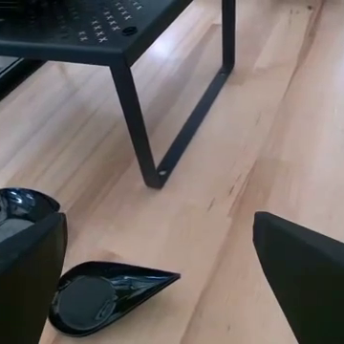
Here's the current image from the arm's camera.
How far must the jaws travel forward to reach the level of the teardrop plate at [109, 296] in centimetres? roughly 7.9cm
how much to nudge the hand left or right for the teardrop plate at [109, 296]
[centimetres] 2.9cm to the left
